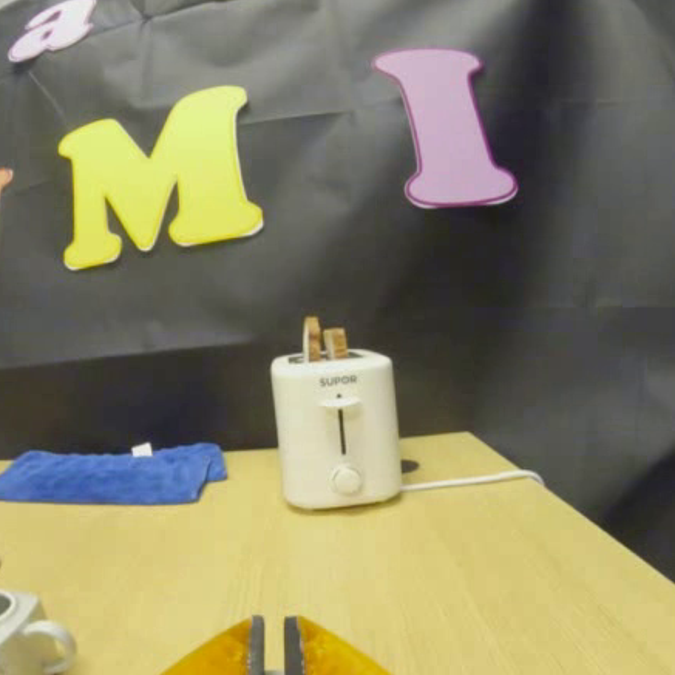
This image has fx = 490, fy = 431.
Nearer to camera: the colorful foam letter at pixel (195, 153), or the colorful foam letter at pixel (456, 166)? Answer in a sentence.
That's the colorful foam letter at pixel (456, 166).

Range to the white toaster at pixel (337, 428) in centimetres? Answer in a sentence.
I'd estimate 47.4 cm.

